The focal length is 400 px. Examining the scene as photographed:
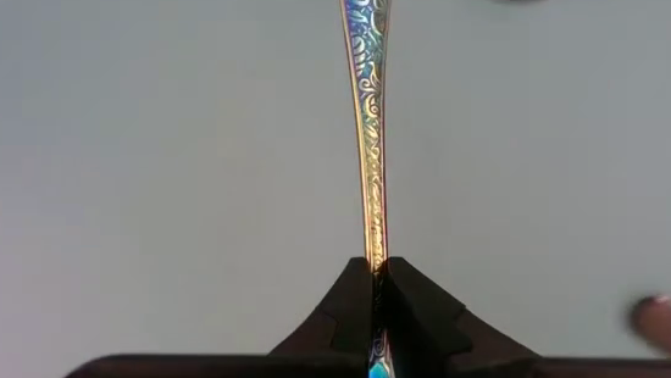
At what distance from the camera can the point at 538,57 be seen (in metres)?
0.200

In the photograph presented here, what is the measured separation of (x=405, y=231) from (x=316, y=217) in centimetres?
4.4

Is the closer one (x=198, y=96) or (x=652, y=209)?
(x=652, y=209)

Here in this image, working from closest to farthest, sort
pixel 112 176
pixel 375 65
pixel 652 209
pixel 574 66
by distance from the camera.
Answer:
pixel 375 65 → pixel 652 209 → pixel 574 66 → pixel 112 176

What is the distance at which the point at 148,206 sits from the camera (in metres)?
0.220

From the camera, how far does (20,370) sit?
0.663 feet

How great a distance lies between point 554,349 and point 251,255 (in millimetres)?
140

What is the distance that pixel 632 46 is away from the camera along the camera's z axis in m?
0.191

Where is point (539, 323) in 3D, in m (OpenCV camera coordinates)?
(0.084, 0.055, 0.158)

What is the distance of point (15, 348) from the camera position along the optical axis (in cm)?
20.7

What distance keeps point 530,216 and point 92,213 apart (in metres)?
0.233

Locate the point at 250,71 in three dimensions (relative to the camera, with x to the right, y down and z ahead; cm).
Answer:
(-5.0, -6.9, 23.6)

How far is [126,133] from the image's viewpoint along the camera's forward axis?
0.241 meters

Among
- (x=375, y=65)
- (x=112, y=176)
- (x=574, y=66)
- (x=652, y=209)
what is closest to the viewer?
(x=375, y=65)

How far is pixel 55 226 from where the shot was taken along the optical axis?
0.229 metres

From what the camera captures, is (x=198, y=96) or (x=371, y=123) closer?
(x=371, y=123)

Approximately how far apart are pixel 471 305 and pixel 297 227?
0.290 ft

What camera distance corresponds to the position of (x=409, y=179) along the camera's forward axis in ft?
0.630

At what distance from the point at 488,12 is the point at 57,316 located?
0.930 feet

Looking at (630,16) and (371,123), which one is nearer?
(371,123)

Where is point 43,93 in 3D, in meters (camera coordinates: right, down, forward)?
(-0.198, -0.065, 0.269)

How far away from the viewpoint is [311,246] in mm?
191

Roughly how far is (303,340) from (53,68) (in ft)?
1.001
